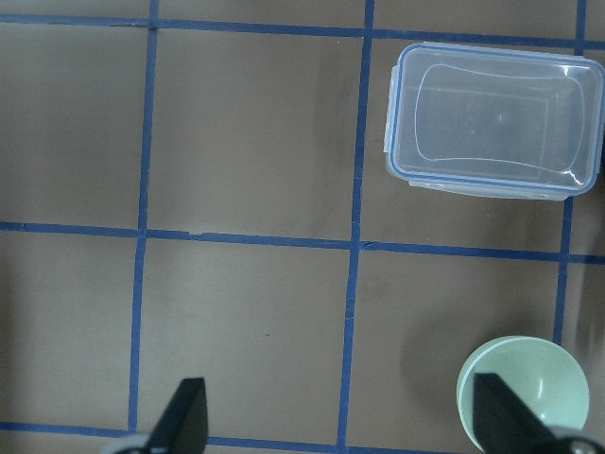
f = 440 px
Prompt: Checking: how far is the green bowl located at (539, 369) from my camera right now?
A. 49.0 centimeters
B. 27.1 centimeters
Response: A.

Prompt: How far should you strafe to line up with the green bowl located at (539, 369)?
A. right: 25.1 centimeters
B. left: 25.1 centimeters
Response: A.

